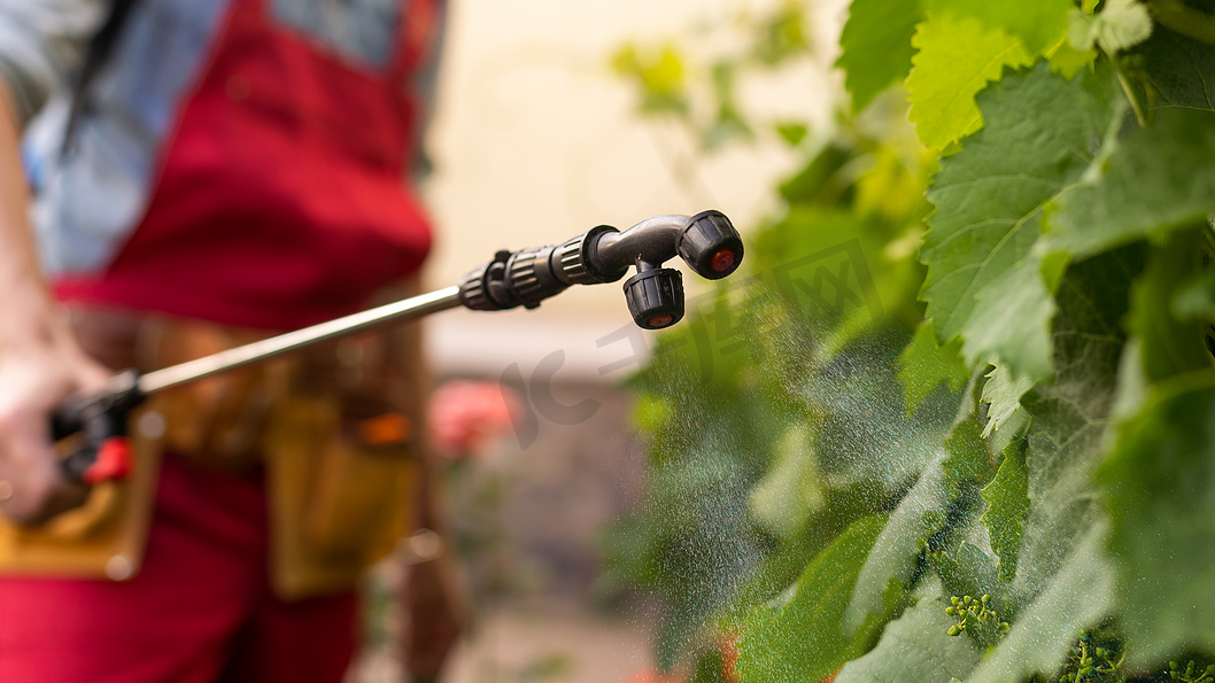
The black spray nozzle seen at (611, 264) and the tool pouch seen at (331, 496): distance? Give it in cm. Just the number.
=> 98.4
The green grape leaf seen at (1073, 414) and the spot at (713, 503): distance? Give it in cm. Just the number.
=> 15.5
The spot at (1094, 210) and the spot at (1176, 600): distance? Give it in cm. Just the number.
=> 13.4
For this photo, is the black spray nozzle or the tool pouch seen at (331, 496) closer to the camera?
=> black spray nozzle
